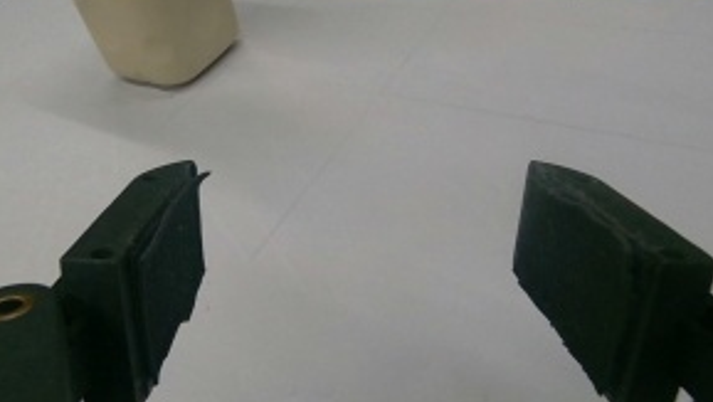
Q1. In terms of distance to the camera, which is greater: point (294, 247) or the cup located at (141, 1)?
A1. The cup located at (141, 1).

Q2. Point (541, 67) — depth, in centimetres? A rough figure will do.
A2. Its depth is about 32 centimetres.

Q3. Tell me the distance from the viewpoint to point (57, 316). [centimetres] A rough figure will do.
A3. It's about 6 centimetres away.

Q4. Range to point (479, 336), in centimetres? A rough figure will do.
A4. Its depth is about 20 centimetres.

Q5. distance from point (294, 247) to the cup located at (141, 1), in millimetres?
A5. Around 180 millimetres.

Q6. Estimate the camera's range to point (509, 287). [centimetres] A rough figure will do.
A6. Its depth is about 22 centimetres.

